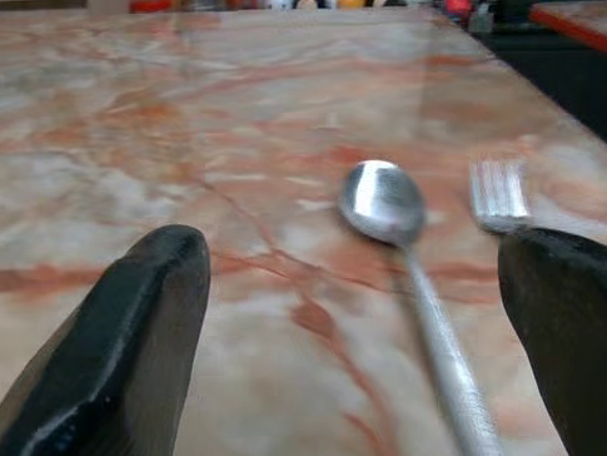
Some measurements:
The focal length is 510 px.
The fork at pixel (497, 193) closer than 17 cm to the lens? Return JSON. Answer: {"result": false}
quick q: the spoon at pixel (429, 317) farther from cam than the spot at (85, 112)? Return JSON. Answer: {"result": false}
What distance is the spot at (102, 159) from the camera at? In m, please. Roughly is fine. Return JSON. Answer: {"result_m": 0.30}
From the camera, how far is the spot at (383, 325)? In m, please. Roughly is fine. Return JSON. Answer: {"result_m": 0.17}
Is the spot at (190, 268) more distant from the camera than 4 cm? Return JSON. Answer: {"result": true}
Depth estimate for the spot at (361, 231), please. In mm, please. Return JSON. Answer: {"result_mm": 218}
